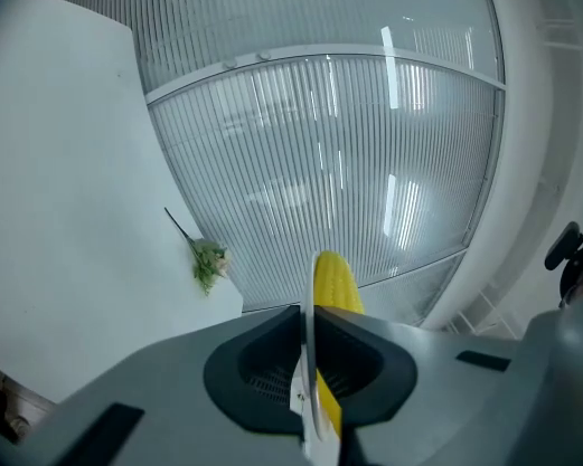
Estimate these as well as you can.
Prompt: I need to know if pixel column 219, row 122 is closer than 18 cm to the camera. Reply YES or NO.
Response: NO.

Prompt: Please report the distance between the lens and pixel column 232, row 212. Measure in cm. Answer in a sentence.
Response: In this image, the depth of pixel column 232, row 212 is roughly 61.4 cm.

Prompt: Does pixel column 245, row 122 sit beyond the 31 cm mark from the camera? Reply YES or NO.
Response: YES.

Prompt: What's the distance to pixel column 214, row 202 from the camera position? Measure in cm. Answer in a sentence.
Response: From the lens, pixel column 214, row 202 is about 58.4 cm away.

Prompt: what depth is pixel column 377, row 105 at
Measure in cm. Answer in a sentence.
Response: From where the picture was taken, pixel column 377, row 105 is about 42.9 cm away.

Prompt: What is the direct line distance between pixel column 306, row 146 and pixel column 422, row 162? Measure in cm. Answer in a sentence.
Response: The estimated distance from pixel column 422, row 162 to pixel column 306, row 146 is 49.3 cm.

